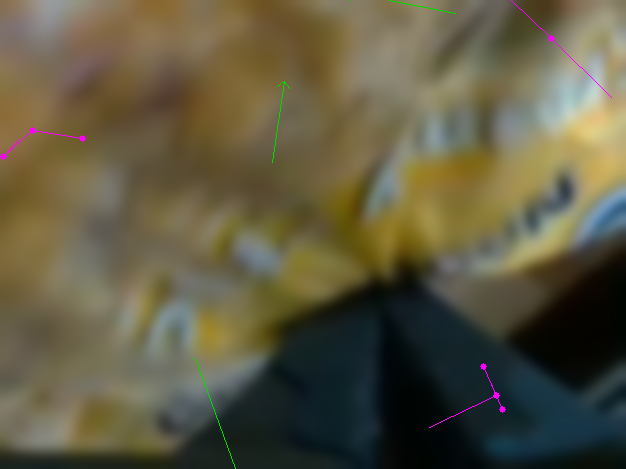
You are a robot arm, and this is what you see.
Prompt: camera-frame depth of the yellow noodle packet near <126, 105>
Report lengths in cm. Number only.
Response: 5.9

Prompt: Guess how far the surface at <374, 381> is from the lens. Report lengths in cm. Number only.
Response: 7.9

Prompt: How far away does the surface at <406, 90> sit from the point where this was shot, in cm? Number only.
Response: 7.2

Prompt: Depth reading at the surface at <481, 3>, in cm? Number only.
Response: 7.1

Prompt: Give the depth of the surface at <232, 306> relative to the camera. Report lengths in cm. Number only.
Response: 8.4

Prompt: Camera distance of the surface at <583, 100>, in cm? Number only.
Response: 8.5

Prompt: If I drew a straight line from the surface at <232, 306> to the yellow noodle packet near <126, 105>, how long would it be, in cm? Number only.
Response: 3.1

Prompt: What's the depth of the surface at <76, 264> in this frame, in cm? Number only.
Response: 6.9

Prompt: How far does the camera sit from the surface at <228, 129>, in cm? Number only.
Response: 6.5

